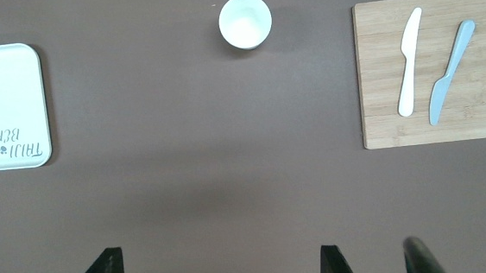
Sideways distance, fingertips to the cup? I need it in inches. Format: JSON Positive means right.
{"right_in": 0.6}
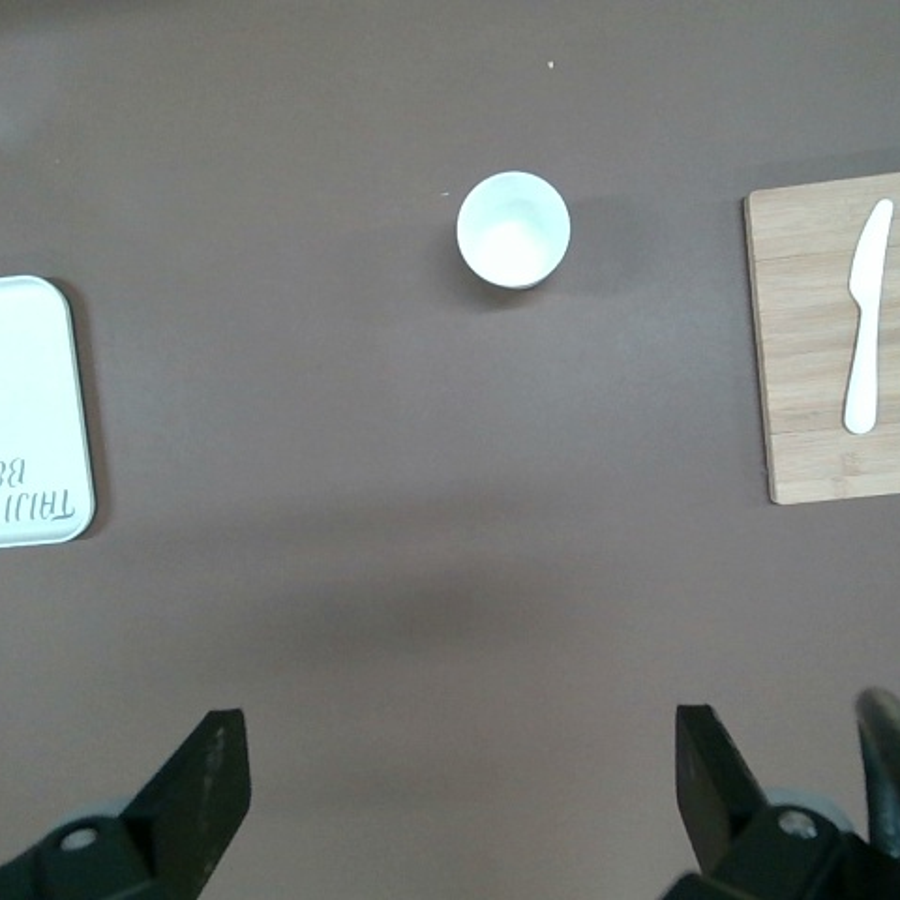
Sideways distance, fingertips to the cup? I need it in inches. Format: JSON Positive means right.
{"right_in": 0.7}
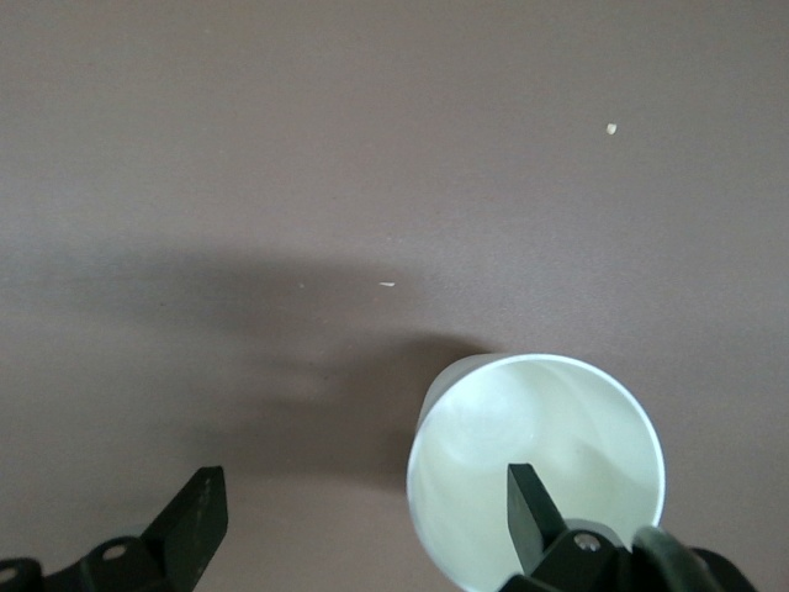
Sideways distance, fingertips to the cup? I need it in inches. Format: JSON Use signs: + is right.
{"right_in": 2.9}
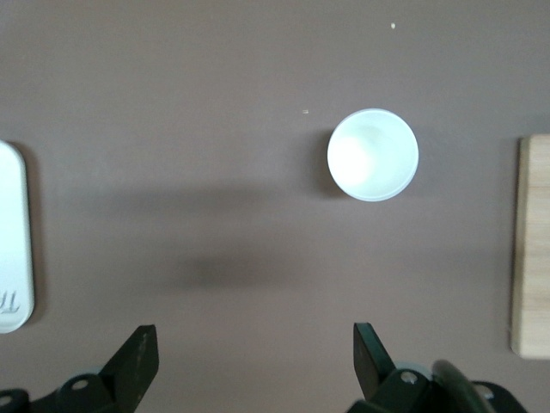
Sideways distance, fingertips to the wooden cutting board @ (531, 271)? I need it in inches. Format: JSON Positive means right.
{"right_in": 11.1}
